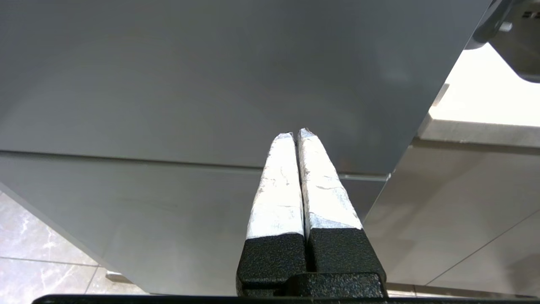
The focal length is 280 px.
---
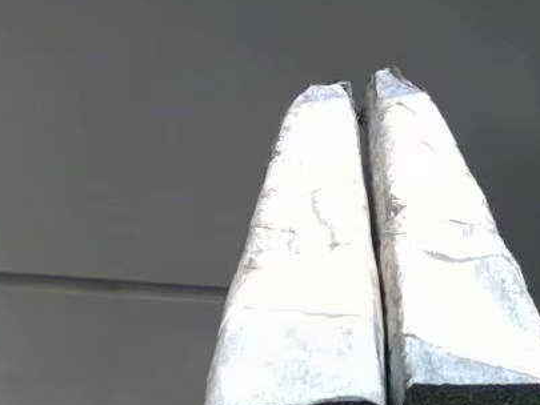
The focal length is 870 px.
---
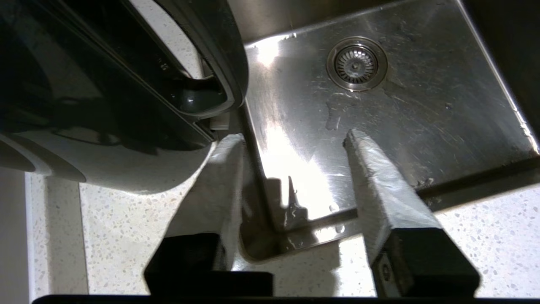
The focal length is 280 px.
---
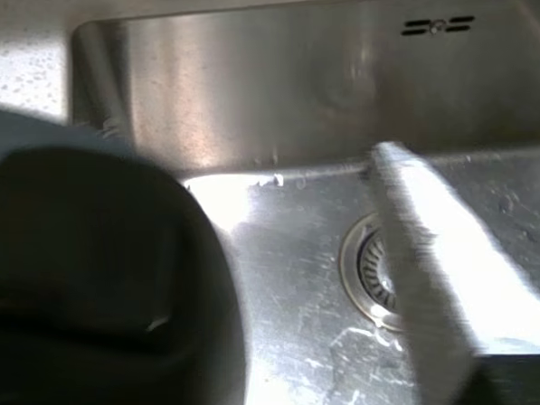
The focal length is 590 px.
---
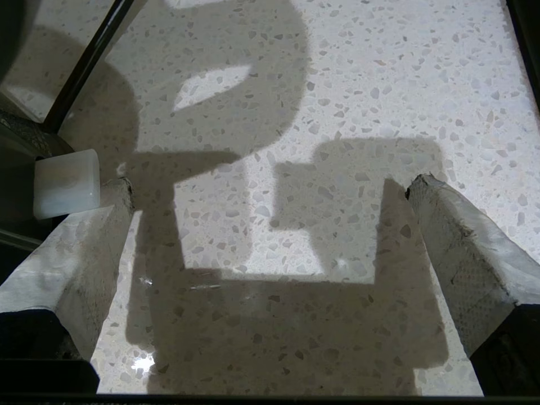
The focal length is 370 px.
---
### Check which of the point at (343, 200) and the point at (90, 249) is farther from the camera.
point at (343, 200)

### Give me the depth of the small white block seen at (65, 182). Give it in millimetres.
94

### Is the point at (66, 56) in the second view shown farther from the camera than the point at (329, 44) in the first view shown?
Yes.

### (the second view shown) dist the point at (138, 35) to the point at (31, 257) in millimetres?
153

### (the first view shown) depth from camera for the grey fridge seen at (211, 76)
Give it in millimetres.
241

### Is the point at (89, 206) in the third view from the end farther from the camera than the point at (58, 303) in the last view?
Yes.

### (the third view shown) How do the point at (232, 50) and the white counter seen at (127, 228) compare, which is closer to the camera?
point at (232, 50)

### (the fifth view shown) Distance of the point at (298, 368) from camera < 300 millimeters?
Yes.

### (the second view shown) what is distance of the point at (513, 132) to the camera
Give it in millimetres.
314

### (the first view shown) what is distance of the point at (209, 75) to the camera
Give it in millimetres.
240

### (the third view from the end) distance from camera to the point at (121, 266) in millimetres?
267

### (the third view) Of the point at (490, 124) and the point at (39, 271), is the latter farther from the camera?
No.

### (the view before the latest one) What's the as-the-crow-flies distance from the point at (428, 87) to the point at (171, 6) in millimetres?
219

